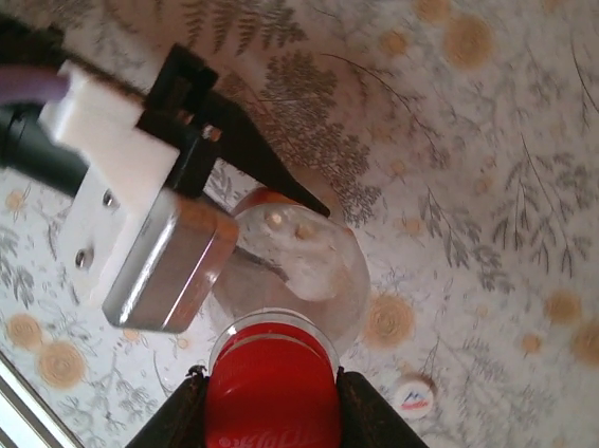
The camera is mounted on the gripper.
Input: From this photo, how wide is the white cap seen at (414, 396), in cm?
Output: 3.2cm
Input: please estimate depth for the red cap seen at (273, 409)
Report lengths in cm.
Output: 8.6cm
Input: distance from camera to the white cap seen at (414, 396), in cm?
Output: 32.2cm
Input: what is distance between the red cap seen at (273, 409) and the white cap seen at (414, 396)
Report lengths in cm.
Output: 27.5cm
